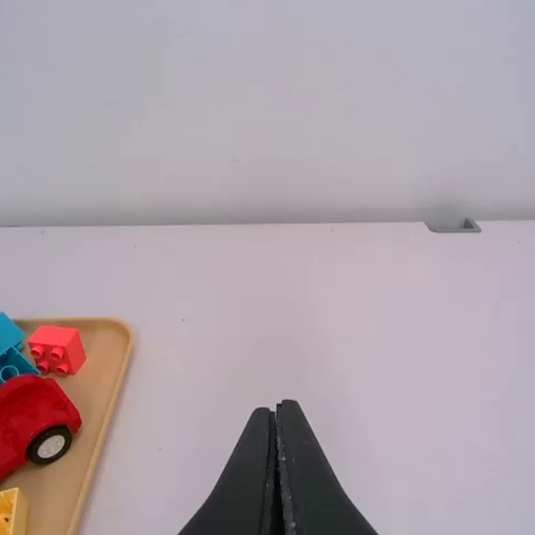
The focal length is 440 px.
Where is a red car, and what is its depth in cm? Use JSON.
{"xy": [0, 436], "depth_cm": 27.0}
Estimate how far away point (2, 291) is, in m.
0.44
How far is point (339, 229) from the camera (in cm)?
55.0
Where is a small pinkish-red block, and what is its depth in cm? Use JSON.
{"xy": [55, 350], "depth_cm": 32.9}
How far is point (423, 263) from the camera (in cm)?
48.9
